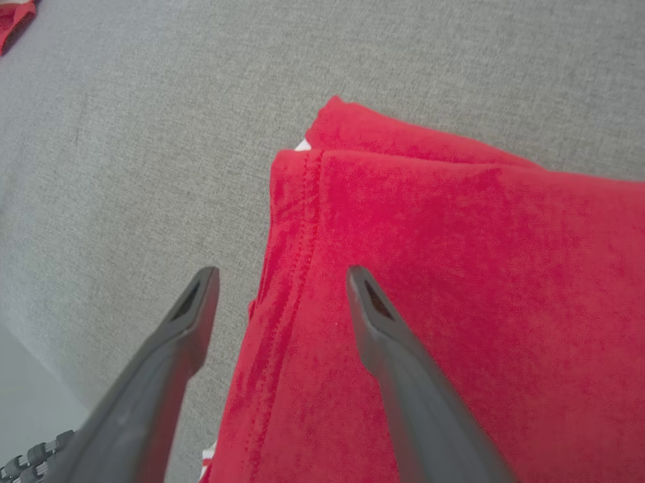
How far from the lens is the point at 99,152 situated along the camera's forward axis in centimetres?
20.0

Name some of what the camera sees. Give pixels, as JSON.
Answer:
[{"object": "garment", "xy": [502, 269]}]

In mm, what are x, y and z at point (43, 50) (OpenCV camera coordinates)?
(-250, -172, 265)

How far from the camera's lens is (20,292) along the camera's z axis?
0.208m

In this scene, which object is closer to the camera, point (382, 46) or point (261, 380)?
point (261, 380)

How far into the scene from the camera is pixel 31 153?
0.228 metres

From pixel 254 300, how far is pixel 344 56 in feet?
0.423

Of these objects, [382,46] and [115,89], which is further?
[115,89]

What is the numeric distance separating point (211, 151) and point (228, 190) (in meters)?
0.027

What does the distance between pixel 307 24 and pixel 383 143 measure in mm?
98

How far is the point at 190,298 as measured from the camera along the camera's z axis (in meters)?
0.085

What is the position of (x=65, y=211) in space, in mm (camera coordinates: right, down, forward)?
(-169, -20, 202)

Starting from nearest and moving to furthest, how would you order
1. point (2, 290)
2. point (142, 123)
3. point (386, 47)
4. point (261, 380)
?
point (261, 380) → point (386, 47) → point (142, 123) → point (2, 290)

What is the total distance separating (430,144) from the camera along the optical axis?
0.133 meters

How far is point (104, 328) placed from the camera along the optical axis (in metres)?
0.176

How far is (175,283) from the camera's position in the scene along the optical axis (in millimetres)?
165

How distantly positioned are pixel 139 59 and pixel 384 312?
0.773 ft

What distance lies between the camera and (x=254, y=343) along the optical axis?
0.440 ft
